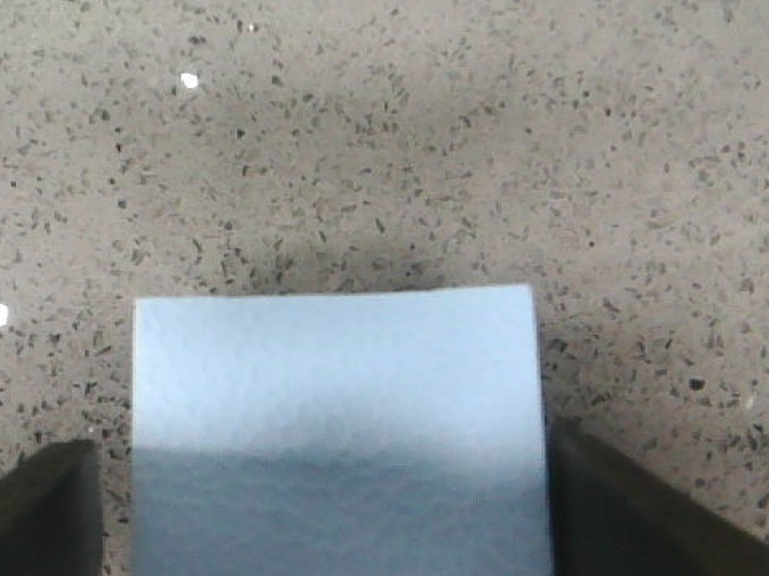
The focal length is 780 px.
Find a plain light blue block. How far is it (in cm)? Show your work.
Location: (342, 541)
Endpoints: (134, 505), (544, 494)
Apparent size = sqrt((544 - 134)^2 + (505 - 494)^2) = 410 px
Real size ≈ 5.8 cm
Distance = focal length * real size / apparent size = 780 * 5.8 / 410 = 11.0 cm
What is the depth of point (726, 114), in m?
0.18
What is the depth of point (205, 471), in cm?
11.2
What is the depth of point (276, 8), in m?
0.19
